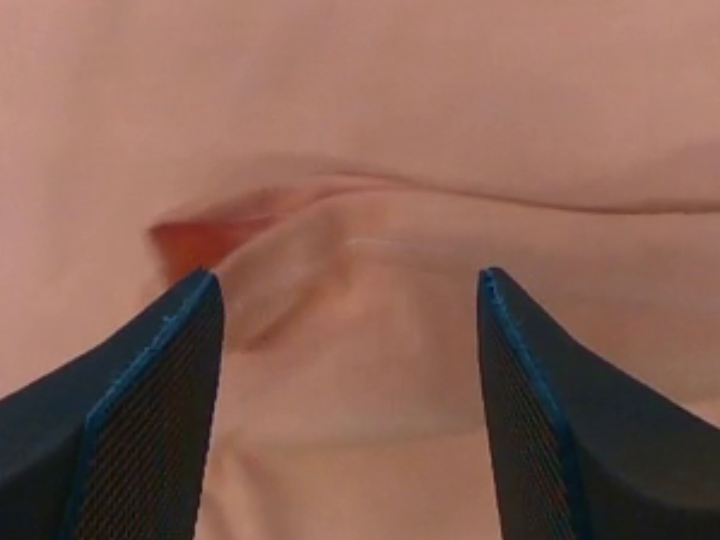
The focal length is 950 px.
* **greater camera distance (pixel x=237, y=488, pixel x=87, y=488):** Pixel x=237, y=488
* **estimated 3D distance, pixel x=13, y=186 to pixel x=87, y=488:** 15.6 centimeters
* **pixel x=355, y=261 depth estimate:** 19.3 centimeters
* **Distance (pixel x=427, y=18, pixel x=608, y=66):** 3.9 centimeters
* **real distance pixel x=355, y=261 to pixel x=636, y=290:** 5.8 centimeters
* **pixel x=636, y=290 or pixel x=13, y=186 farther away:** Pixel x=13, y=186
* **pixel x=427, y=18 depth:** 19.5 centimeters
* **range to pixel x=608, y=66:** 18.9 centimeters
